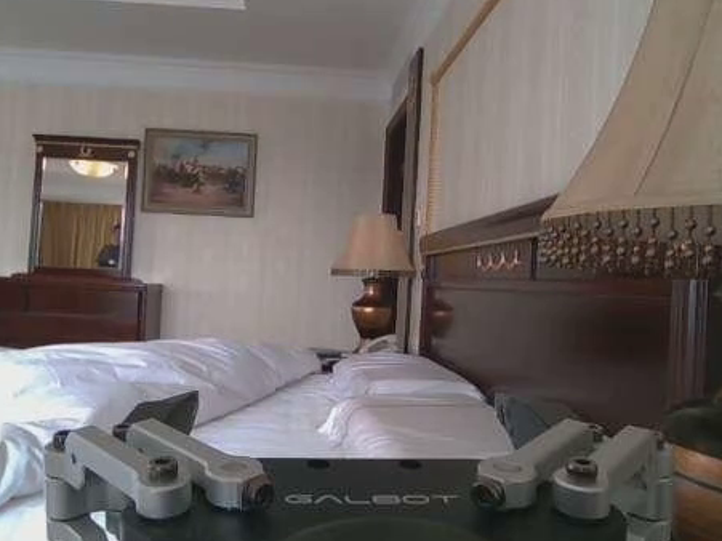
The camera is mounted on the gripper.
For point (521, 4) and point (68, 122), whose distance to the camera is larger? Answer in JSON.
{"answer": "point (68, 122)"}
Point (200, 277) is how far from point (149, 87)? (in metres) Answer in JSON.
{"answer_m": 1.43}
From this vantage point, how far off is point (149, 87)? (in metres) Answer in JSON.
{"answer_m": 4.43}
camera to point (359, 32) distance pls
(in metres) Answer in JSON.
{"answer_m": 3.88}
what depth is point (455, 421) at
(in metres) Answer in JSON.
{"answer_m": 1.36}
Could you tell me how far apart point (68, 122) and point (359, 32) really are? (in metres) Answer in JSON.
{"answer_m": 2.19}
Please compute the straight-line distance between point (240, 154) and point (455, 421). (in metres) Answer in JSON.
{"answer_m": 3.51}
Range to point (240, 154)? (in metres) Answer in JSON.
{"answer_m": 4.49}
